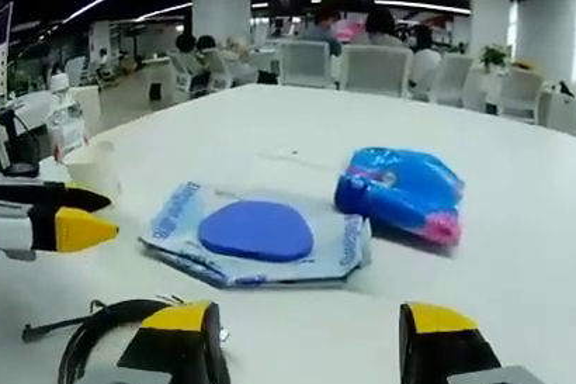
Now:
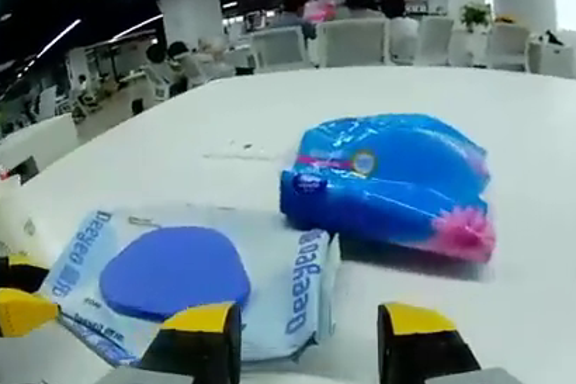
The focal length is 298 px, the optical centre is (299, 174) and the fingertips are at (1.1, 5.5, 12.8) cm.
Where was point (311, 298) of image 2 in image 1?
[356, 247]
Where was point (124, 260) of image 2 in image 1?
[218, 218]
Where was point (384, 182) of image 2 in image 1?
[400, 191]
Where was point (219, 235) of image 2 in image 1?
[292, 210]
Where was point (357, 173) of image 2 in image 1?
[384, 184]
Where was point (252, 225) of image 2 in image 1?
[313, 207]
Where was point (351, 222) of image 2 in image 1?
[377, 213]
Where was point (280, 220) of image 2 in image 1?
[331, 206]
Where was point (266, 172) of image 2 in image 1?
[314, 174]
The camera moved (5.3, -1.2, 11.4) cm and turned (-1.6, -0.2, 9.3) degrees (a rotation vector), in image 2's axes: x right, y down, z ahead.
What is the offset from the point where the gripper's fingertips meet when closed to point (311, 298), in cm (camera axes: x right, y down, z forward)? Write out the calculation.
Match in image 1: (356, 247)
Lens distortion: small
With the camera's turn undone = (356, 247) rotated by (1.6, 0.2, -9.3) degrees = (367, 228)
Disparity in y = 228 - 298 = -70 px
Pixels from centre = 228 - 174 = 54 px
Depth = (focal length * move down - pixels from centre * move ahead) / disparity = (298 * (-1.2) - 54 * 11.4) / (-70) = (-357.6 - 615.6) / (-70) = -973.2 / (-70) = 13.9 cm
Right of the camera ~ 0.6 cm
Down from the camera ~ 6.2 cm
Offset = (right, down, depth) - fingertips = (0.6, 6.2, 13.9) - (1.1, 5.5, 12.8) = (-0.5, 0.7, 1.1) cm
Between the fingers? maybe
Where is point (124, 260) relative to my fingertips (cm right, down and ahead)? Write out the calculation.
Match in image 1: (218, 218)
Lens distortion: too large to triangulate
Depth by eye ~ 18.2 cm
Right of the camera ~ -12.7 cm
Down from the camera ~ 6.3 cm
Offset = (right, down, depth) - fingertips = (-12.7, 6.3, 18.2) - (1.1, 5.5, 12.8) = (-13.8, 0.8, 5.4) cm
Between the fingers? no
